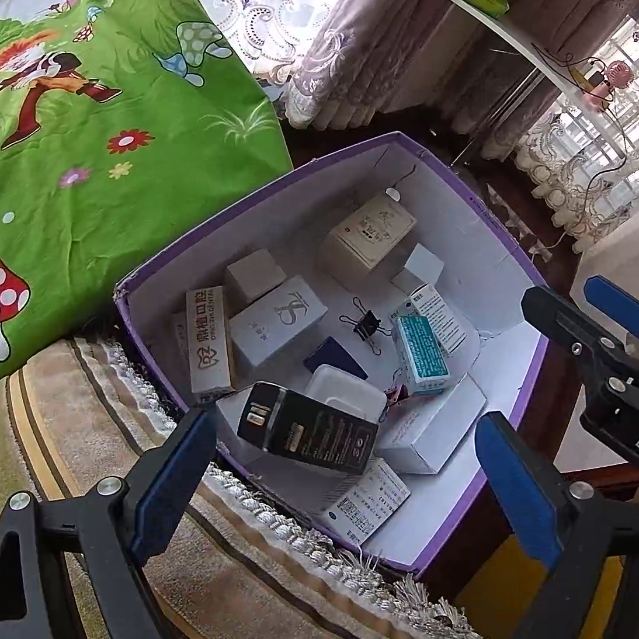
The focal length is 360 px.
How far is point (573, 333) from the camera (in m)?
0.121
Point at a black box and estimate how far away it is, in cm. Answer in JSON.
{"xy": [308, 429], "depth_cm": 20.6}
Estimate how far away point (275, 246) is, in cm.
32.2
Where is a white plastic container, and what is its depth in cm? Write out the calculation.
Pixel: (347, 385)
Edges: (310, 377), (384, 408)
Size in the image = √((384 − 310)² + (408 − 377)²) = 80 px
Actual size ≈ 6.4 cm
Depth = focal length × actual size / size in the image = 360 × 6.4 / 80 = 28.8 cm
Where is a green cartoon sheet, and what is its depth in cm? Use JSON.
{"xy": [57, 143], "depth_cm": 18.7}
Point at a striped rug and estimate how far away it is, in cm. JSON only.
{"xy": [75, 446], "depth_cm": 10.0}
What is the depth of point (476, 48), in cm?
114.5
